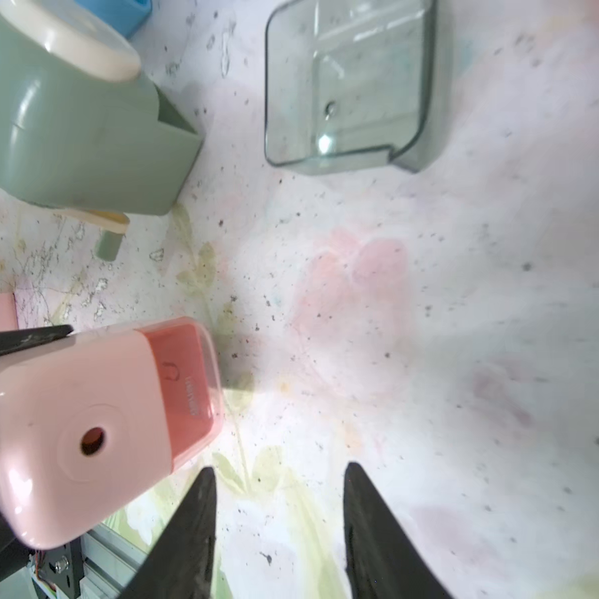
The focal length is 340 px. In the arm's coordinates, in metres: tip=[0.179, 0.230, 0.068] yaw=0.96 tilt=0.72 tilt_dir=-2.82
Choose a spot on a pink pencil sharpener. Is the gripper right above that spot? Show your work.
Pink pencil sharpener: pixel (72, 436)
Going straight down, the gripper lands at: (357, 415)
Offset right in the picture: about -0.059 m
Offset up in the picture: about 0.008 m, after correcting for the viewing angle (in raw pixels, the point is below the landing spot)
Picture right, in the arm's axes = (cos(yaw), sin(yaw)) = (cos(0.96), sin(0.96)) = (0.574, 0.819)
Picture up, in the arm's axes = (-sin(yaw), cos(yaw)) = (-0.819, 0.574)
Move = offset right * picture right + offset up * picture up = -0.059 * (0.574, 0.819) + 0.008 * (-0.819, 0.574) = (-0.040, -0.044) m
Goal = tip + move = (0.179, 0.230) + (-0.040, -0.044) = (0.139, 0.186) m
Length of the move = sqrt((-0.040)^2 + (-0.044)^2) = 0.059 m
Lined up (within 0.02 m)? 0.059 >= 0.02, so no
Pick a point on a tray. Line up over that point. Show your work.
Tray: pixel (187, 381)
Going straight down, the gripper lands at: (357, 415)
Offset right in the picture: about -0.059 m
Offset up in the picture: about 0.013 m
Picture right, in the arm's axes = (cos(yaw), sin(yaw)) = (cos(0.96), sin(0.96)) = (0.574, 0.819)
Picture up, in the arm's axes = (-sin(yaw), cos(yaw)) = (-0.819, 0.574)
Move = offset right * picture right + offset up * picture up = -0.059 * (0.574, 0.819) + 0.013 * (-0.819, 0.574) = (-0.045, -0.041) m
Goal = tip + move = (0.179, 0.230) + (-0.045, -0.041) = (0.134, 0.189) m
Length of the move = sqrt((-0.045)^2 + (-0.041)^2) = 0.061 m
Already lined up (within 0.02 m)? 0.061 >= 0.02, so no
